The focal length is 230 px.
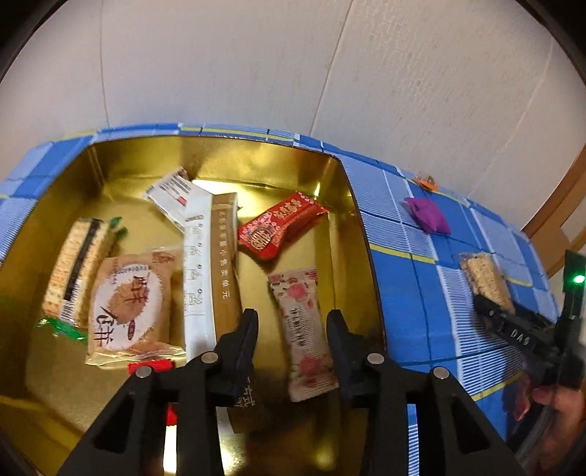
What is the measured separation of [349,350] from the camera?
0.264 feet

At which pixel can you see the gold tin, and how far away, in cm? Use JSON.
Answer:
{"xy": [220, 157], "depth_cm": 19.3}

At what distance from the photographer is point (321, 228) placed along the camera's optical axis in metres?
0.199

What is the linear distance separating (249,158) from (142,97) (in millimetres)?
280

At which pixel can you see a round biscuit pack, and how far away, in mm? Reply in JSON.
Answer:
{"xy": [128, 304], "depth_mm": 105}

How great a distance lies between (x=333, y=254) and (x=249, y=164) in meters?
0.115

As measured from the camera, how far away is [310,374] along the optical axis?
11.2 cm

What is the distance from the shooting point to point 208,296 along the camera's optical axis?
127 millimetres

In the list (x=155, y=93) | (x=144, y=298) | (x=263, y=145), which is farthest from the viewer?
(x=155, y=93)

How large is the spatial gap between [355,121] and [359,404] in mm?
367

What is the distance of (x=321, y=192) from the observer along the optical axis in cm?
21.6

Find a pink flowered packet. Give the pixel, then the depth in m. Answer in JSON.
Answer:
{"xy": [302, 330], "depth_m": 0.125}

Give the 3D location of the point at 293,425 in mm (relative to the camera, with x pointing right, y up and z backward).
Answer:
(1, -103, -108)

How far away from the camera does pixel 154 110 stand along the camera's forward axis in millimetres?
271

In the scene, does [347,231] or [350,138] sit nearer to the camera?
[347,231]

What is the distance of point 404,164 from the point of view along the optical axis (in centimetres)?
35.7

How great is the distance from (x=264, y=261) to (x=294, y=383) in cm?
9.2

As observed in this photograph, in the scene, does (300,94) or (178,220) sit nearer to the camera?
(178,220)

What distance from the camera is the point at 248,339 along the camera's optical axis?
86mm

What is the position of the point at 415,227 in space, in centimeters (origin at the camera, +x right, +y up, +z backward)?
(14.9, 3.2, -24.1)
